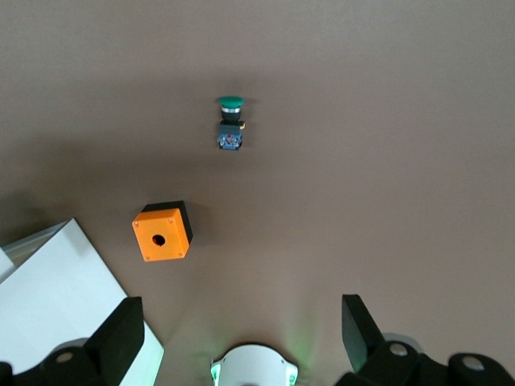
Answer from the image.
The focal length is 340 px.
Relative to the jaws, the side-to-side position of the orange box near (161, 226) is 15.4cm to the left.
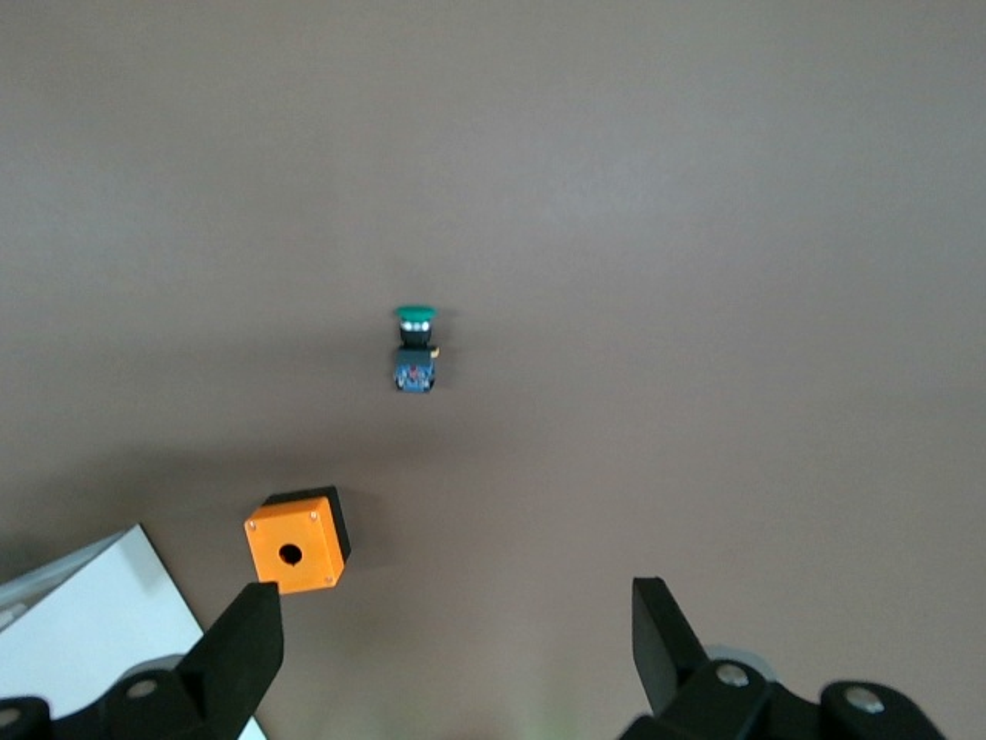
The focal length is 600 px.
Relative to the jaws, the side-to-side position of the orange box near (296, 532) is 17.2cm to the left.
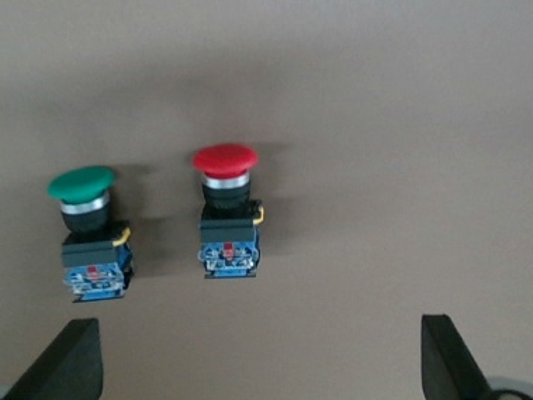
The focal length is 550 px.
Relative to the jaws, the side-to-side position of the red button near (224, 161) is 3.1cm to the left.
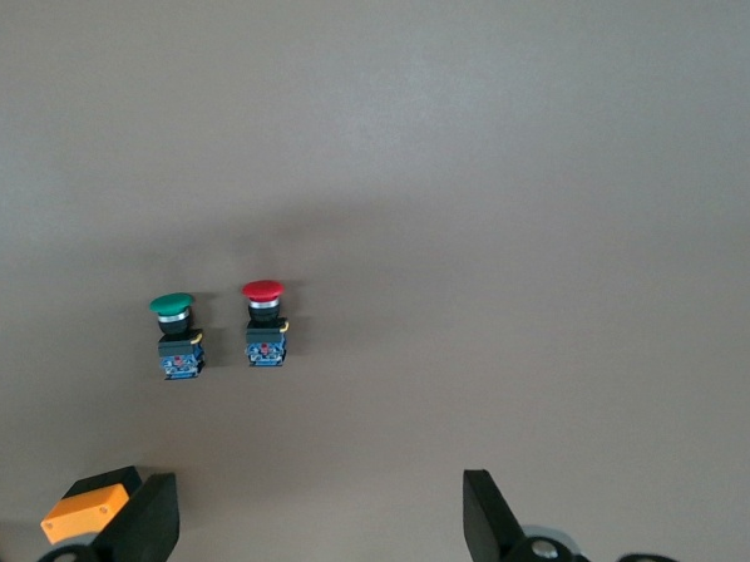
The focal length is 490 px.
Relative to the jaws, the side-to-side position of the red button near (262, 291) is 6.9cm to the left.
